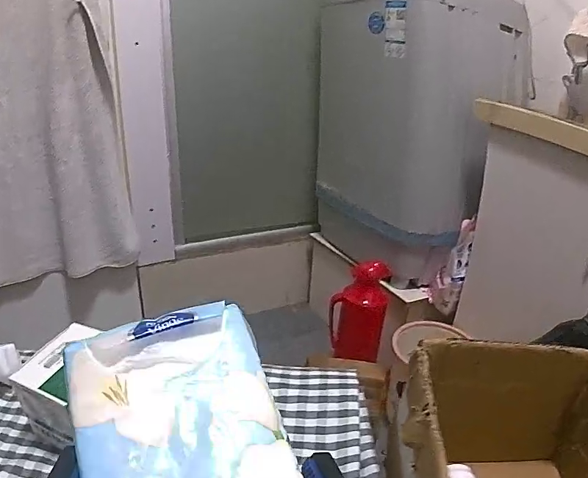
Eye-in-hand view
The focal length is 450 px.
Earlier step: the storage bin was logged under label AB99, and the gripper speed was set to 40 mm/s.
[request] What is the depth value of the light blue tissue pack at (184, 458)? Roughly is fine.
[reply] The depth is 9 cm.
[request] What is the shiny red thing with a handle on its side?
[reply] A thermos flask or jug
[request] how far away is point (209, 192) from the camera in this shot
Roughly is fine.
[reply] Maybe 132 cm.
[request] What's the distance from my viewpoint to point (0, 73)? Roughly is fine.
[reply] 86 cm or so.
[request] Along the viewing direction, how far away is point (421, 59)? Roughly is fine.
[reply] It's roughly 95 cm from the lens.
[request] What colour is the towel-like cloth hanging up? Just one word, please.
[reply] Grey
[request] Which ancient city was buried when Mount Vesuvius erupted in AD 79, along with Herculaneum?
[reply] Pompeii was buried by that eruption.
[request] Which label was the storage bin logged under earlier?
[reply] The storage bin was logged under label AB99.
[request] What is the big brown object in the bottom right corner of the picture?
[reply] It is an open cardboard box.
